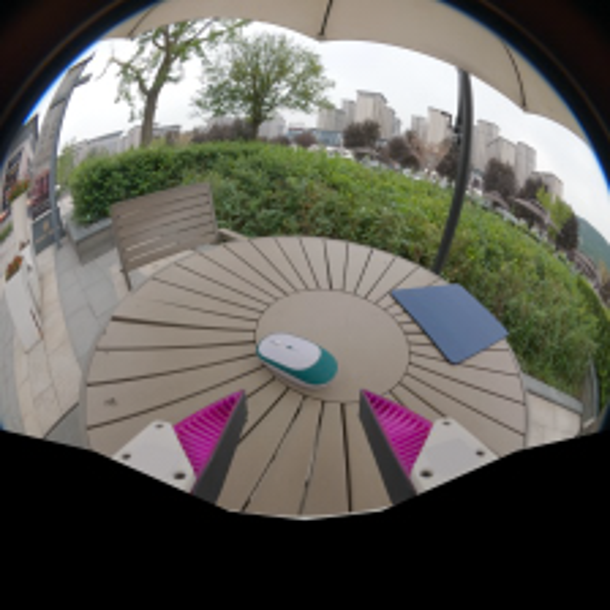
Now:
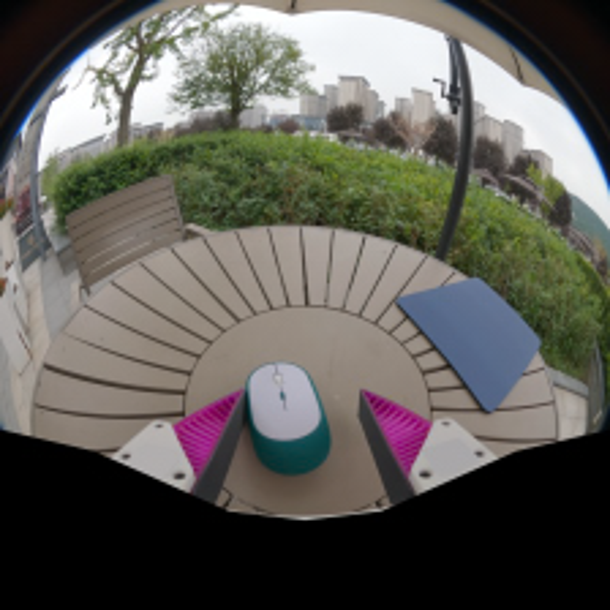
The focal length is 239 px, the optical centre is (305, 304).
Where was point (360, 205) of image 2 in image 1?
[371, 224]
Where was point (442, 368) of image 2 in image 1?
[420, 333]
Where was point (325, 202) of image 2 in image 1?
[339, 219]
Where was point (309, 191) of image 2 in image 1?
[325, 208]
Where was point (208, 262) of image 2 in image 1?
[257, 256]
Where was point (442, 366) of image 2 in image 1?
[420, 331]
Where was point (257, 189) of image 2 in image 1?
[276, 202]
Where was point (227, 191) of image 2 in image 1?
[248, 202]
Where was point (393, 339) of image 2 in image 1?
[387, 312]
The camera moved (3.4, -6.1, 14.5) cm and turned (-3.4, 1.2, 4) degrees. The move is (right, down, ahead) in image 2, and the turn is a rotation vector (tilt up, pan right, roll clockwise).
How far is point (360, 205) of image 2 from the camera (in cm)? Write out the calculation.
Same point in image 1: (371, 224)
Lens distortion: too large to triangulate
Depth ≈ 147.1 cm
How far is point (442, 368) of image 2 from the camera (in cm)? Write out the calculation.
Same point in image 1: (420, 333)
Lens distortion: too large to triangulate
Depth ≈ 23.7 cm
